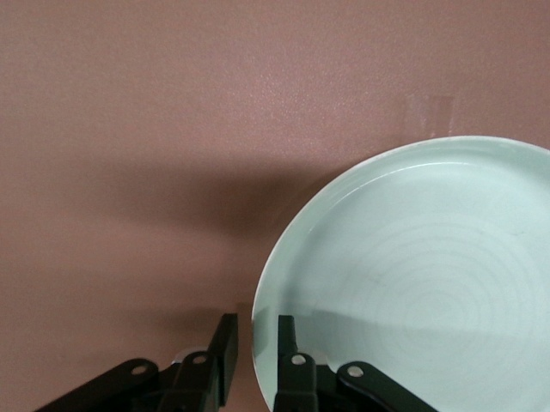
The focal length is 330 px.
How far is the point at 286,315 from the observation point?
15.8 cm

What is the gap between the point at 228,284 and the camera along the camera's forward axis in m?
0.170

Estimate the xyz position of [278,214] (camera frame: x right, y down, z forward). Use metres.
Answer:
(0.001, 0.002, 0.163)

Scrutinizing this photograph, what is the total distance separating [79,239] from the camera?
6.61 inches

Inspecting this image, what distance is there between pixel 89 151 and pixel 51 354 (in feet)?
0.375

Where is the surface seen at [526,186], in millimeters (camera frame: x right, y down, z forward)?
(112, -10, 148)

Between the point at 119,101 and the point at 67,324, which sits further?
the point at 67,324

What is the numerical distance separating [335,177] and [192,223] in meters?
0.074

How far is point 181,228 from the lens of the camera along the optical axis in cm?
16.5

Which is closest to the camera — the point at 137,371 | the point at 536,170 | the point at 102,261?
the point at 137,371

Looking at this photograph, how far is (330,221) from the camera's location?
15.4 centimetres

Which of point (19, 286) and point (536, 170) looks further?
point (19, 286)

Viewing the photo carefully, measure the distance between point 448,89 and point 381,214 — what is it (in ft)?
0.210

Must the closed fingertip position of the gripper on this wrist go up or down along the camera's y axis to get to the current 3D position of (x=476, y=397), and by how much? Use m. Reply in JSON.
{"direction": "down", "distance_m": 0.035}

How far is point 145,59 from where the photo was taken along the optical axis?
5.95 inches

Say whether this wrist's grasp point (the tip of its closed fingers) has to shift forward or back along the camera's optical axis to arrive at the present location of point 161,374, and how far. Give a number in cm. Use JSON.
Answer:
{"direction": "back", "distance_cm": 4.8}

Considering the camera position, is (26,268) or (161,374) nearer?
(161,374)

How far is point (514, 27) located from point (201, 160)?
15.1 cm

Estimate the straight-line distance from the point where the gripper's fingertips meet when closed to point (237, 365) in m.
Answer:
0.028

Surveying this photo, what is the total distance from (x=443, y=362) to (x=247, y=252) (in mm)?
113

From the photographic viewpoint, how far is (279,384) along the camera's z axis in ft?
0.338

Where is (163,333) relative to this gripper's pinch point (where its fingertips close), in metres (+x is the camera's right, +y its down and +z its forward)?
(-0.050, 0.004, 0.012)

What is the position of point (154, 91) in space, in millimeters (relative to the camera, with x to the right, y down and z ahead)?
(-57, -55, 154)

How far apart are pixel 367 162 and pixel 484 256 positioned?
0.073m

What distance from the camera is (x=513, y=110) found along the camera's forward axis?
5.94 inches

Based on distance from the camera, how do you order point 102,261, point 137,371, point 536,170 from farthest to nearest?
point 102,261, point 536,170, point 137,371

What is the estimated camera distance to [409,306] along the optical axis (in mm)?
162
